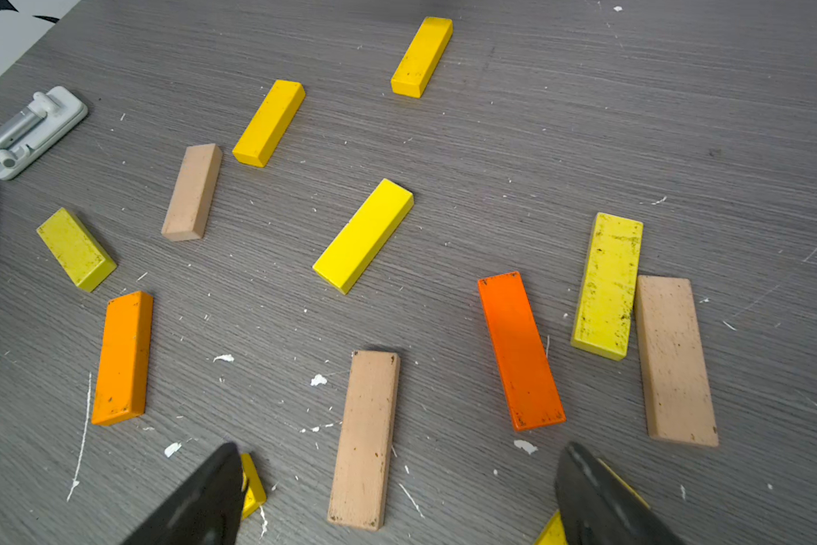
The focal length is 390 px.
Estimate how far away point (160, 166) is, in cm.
38.9
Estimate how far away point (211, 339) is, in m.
0.292
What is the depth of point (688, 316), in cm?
22.8
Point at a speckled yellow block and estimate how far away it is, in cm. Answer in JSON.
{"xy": [601, 324], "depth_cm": 23.4}
